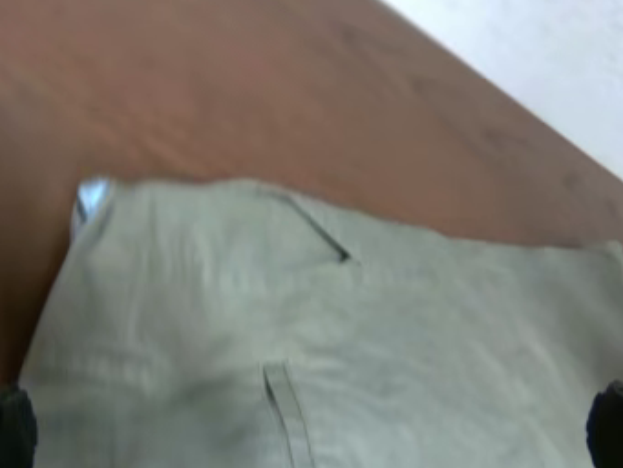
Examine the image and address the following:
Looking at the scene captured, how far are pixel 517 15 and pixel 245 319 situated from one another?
484 mm

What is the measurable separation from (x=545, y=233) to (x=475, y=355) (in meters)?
0.254

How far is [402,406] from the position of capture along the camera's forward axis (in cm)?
32.3

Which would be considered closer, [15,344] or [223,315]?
[15,344]

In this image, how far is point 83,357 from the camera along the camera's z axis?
0.246 meters

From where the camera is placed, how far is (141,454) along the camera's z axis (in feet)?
0.733

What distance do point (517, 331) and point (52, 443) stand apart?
1.042 feet

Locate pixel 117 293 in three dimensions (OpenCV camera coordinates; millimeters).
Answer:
(-87, 26, 269)

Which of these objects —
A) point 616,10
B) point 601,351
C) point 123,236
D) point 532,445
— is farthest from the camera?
point 616,10

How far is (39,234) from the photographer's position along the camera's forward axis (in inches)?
10.97

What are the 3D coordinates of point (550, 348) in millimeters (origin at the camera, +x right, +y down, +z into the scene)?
(176, 84, 440)

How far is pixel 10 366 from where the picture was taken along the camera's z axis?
0.245 meters

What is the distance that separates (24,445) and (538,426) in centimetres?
35.9

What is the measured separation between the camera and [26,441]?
0.097 meters

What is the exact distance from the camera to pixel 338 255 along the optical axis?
0.366 m

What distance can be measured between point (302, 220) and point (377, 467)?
144 mm

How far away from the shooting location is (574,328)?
0.474 metres

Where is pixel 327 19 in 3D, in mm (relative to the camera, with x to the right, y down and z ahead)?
(15, -197, 535)

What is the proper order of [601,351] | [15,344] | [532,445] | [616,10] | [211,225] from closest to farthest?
[15,344]
[211,225]
[532,445]
[601,351]
[616,10]

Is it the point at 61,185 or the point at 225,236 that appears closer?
the point at 61,185

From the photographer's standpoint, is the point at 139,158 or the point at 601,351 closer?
the point at 139,158

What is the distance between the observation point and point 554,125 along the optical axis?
0.726 meters

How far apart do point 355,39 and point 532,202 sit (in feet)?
0.806
